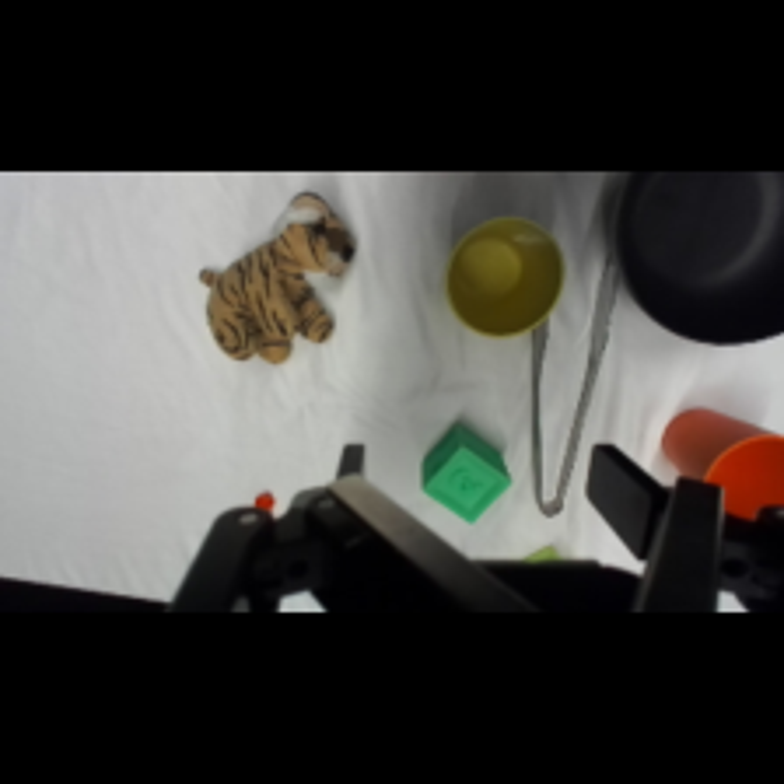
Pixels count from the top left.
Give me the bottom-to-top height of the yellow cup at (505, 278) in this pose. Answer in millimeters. 38 millimetres
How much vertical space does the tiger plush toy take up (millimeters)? 20 millimetres
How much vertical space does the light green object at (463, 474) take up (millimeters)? 48 millimetres
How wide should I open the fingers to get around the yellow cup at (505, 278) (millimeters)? 85 millimetres
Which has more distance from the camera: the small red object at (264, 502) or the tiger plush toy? the small red object
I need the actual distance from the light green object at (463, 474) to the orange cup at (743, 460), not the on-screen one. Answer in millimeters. 249 millimetres
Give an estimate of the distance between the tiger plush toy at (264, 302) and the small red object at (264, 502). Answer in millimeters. 208 millimetres
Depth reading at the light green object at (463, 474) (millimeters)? 372 millimetres
